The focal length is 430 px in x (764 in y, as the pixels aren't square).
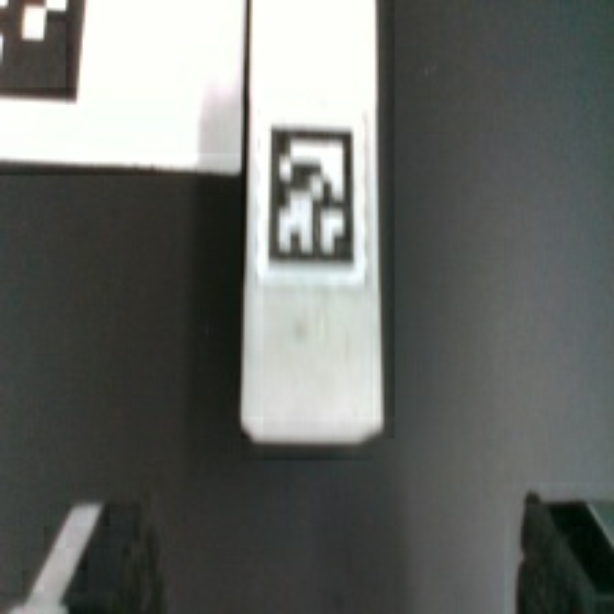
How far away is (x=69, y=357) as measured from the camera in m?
0.118

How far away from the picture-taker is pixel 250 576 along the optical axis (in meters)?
0.114

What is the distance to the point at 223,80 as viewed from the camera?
13.2 cm

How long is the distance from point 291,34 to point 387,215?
4.4 centimetres

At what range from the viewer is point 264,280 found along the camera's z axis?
0.093 metres

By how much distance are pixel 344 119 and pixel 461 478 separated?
6.5 centimetres

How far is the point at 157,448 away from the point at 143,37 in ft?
0.230

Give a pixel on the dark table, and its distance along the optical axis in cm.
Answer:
(481, 275), 13.0 cm

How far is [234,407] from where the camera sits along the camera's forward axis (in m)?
0.119

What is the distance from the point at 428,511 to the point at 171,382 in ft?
0.241

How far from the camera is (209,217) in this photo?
0.126m

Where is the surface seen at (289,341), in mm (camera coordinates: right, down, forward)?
(-5, 5, 92)

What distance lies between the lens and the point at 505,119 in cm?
13.7

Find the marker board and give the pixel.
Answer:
[97,83]

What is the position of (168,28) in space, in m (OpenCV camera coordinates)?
(-0.044, -0.047, 0.133)

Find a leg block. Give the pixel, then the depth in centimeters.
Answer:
[308,275], 9.4 centimeters

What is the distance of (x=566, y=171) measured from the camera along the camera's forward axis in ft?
0.447
